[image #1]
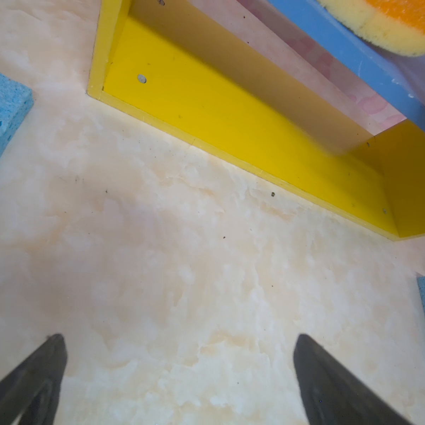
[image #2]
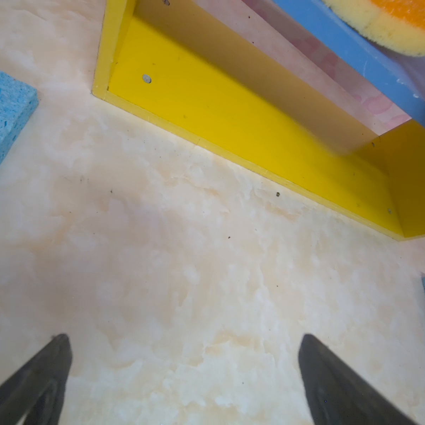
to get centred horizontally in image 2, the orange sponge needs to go left.
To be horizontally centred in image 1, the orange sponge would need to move left.
